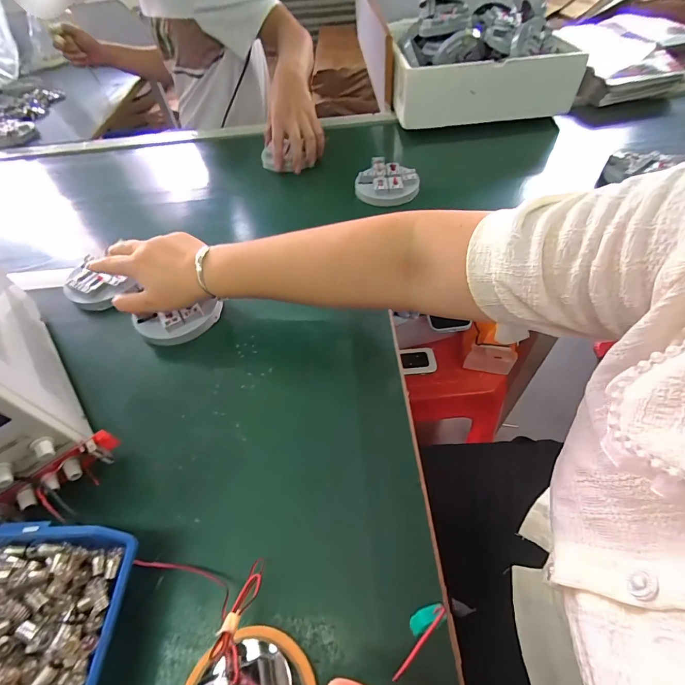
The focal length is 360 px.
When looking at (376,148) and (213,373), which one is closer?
(213,373)

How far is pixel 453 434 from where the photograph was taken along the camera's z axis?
1.050 metres

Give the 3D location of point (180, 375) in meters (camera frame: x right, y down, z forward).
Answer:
(-0.180, 0.037, 0.397)

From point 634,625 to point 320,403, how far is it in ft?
0.880

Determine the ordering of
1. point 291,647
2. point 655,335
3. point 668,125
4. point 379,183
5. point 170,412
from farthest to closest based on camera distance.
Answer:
point 668,125, point 379,183, point 170,412, point 291,647, point 655,335

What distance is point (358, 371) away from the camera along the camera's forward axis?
1.264ft

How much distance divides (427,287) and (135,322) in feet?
1.132

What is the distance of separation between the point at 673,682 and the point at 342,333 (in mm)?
342

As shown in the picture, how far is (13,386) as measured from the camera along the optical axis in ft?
0.884

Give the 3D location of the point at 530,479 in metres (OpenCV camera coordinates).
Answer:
(0.222, 0.162, 0.422)

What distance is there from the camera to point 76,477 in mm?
307

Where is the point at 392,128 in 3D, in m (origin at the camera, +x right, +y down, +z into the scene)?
(0.108, -0.458, 0.766)

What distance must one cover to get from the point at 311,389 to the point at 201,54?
2.928 ft

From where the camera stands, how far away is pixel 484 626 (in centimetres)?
34.6

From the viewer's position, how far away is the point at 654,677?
0.185 m

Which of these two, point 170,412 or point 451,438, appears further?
point 451,438

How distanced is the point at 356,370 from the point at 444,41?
2.458ft

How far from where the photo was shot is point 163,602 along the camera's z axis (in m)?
0.274

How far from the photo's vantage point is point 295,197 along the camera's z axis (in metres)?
0.727

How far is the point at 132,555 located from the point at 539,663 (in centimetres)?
34.9

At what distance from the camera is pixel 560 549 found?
0.814ft

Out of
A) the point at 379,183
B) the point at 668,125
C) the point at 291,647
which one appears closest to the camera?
the point at 291,647

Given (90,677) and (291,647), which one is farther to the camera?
(291,647)
